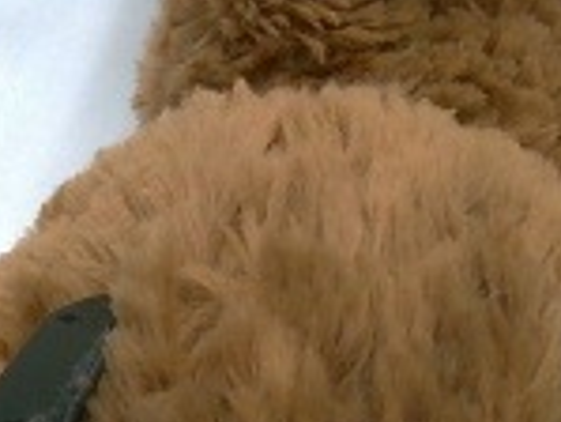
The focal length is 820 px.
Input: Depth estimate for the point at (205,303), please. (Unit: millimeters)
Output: 87 millimeters
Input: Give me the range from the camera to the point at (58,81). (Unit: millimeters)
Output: 300 millimeters
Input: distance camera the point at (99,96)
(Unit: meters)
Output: 0.292 meters
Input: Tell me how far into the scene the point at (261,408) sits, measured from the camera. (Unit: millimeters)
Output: 78 millimeters
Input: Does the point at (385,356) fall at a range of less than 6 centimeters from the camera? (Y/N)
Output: N
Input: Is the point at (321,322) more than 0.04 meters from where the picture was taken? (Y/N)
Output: Y
